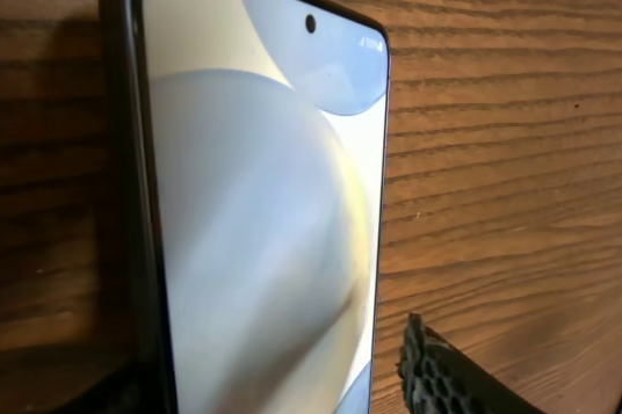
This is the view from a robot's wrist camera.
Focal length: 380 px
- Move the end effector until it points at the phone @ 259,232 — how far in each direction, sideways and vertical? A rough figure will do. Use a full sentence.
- The planar move that aligns the end effector with the phone @ 259,232 is 9 mm left and 31 mm up.
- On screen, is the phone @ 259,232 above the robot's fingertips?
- Yes.
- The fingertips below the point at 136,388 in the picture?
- No.
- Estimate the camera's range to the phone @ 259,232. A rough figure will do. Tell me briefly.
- The phone @ 259,232 is at a depth of 82 mm.
